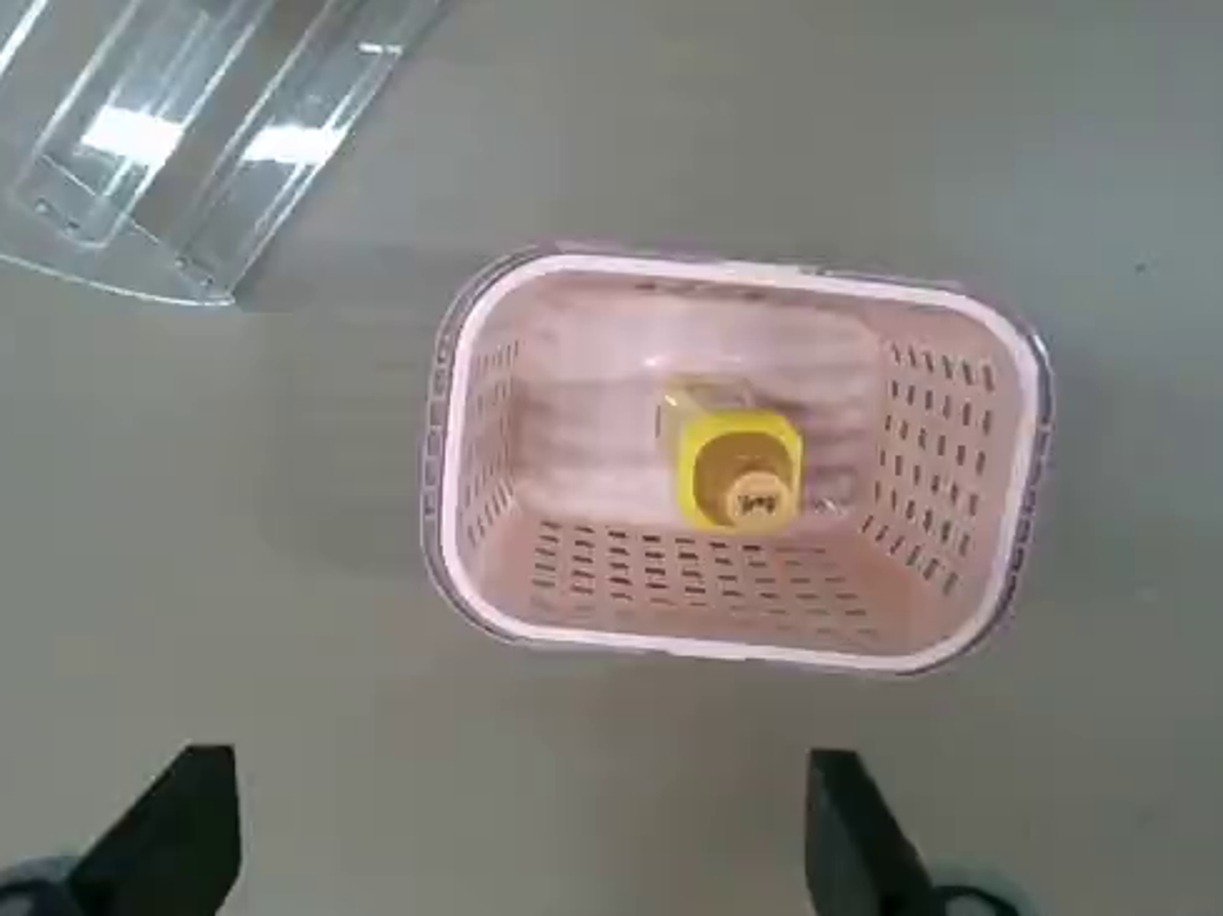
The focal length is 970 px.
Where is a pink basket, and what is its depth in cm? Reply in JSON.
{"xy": [911, 386], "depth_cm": 58.8}
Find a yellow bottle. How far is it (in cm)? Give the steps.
Location: (734, 454)
Endpoints: (669, 458), (801, 458)
Size in pixels = 801 − 669 = 132 px
Real size ≈ 6.3 cm
Depth = focal length × real size ÷ size in pixels = 970 × 6.3 ÷ 132 = 46.3 cm
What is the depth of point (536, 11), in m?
0.594
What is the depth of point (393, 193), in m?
0.616
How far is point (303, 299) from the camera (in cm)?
62.9
